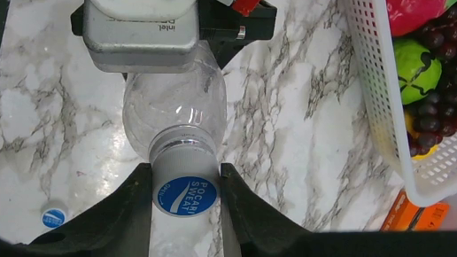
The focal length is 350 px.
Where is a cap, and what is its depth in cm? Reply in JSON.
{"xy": [182, 156], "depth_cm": 14.0}
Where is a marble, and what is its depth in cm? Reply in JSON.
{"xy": [54, 144], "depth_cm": 39.3}
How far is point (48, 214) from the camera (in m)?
0.400
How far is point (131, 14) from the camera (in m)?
0.121
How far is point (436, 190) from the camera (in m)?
0.453
